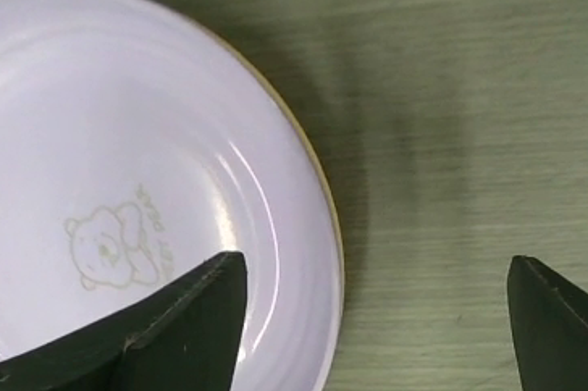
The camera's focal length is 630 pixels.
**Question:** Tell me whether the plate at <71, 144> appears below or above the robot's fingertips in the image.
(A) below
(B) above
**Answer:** B

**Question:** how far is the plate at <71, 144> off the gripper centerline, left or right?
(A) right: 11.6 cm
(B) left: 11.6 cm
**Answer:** B

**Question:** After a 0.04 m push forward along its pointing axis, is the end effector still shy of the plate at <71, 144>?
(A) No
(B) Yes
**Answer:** B

